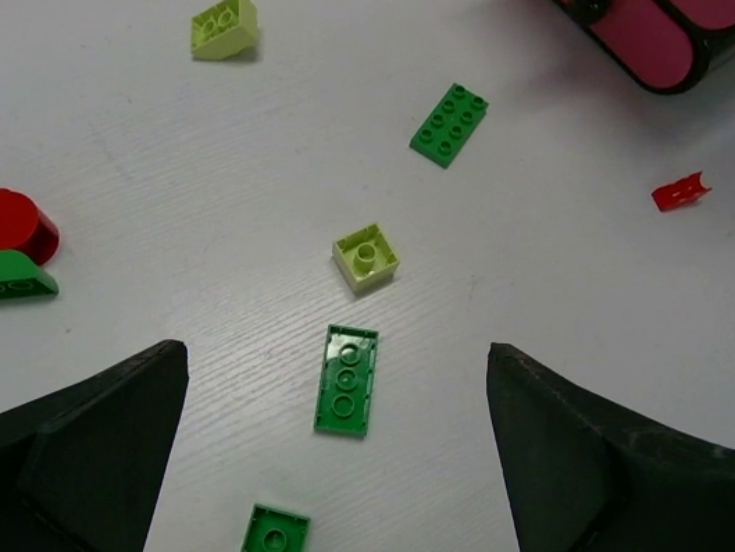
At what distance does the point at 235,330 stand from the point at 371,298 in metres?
0.090

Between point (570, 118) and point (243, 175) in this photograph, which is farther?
point (570, 118)

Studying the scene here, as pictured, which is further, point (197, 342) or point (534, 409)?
point (197, 342)

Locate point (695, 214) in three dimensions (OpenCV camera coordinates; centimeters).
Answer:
(24.6, -4.6, 41.3)

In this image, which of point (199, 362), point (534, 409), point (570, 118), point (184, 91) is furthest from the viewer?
point (570, 118)

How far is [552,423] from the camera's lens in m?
0.099

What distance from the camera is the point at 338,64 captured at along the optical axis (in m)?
0.422

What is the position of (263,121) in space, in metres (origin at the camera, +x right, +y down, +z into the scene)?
(-0.076, -0.112, 0.396)

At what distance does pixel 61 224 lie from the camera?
35.2cm

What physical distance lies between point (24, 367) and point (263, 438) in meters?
0.150

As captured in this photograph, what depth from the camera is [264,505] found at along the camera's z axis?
30.8 centimetres

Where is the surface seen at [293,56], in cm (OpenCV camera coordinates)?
(-5.6, -16.8, 41.9)

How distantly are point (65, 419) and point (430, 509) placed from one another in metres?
0.271

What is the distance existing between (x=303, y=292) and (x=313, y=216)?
0.056m

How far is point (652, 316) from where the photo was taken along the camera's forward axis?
0.380 m

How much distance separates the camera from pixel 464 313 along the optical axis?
0.364 meters

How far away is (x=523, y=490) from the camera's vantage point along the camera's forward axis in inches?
4.59

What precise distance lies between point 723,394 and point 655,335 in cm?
5.7

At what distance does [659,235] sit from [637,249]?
2.3 cm

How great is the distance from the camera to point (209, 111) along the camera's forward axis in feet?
1.292

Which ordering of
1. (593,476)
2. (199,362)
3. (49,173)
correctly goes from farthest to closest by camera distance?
(49,173) > (199,362) > (593,476)

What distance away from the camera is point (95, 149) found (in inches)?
14.69

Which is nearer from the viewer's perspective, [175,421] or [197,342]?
[175,421]
